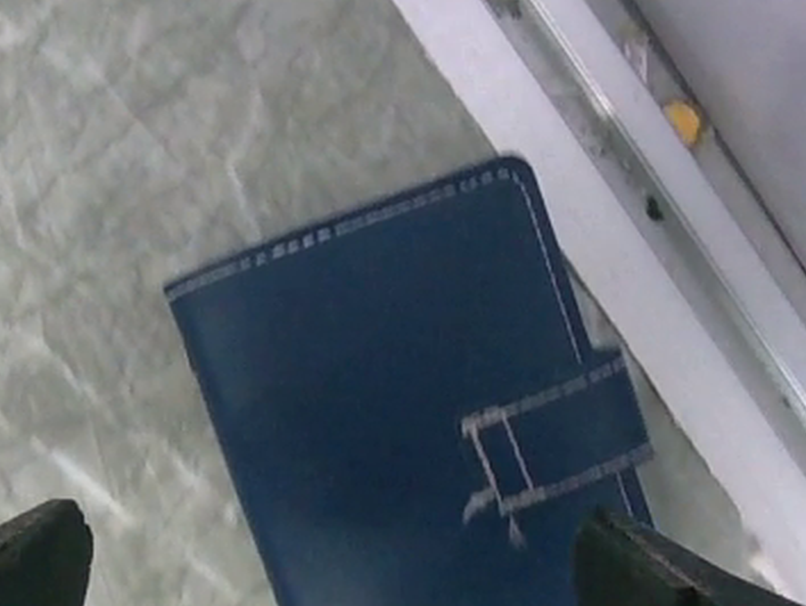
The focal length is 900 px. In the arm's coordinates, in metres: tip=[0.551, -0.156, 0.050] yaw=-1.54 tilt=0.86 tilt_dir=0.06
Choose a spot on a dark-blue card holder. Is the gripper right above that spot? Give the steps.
Dark-blue card holder: pixel (424, 422)
Going straight down, the gripper lands at: (350, 501)
Error right in the image: about 0.014 m
Error up in the image: about 0.016 m
Image right, in the arm's axes = (cos(yaw), sin(yaw)) = (cos(-1.54), sin(-1.54)) = (0.031, -1.000)
Image up, in the arm's axes = (-sin(yaw), cos(yaw)) = (1.000, 0.031)
Move = error right * image right + error up * image up = 0.014 * (0.031, -1.000) + 0.016 * (1.000, 0.031) = (0.016, -0.014) m
Target = tip + move = (0.551, -0.156) + (0.016, -0.014) = (0.567, -0.170) m
Length of the move = sqrt(0.016^2 + (-0.014)^2) = 0.021 m
Lined up (within 0.02 m)? 0.021 >= 0.02, so no
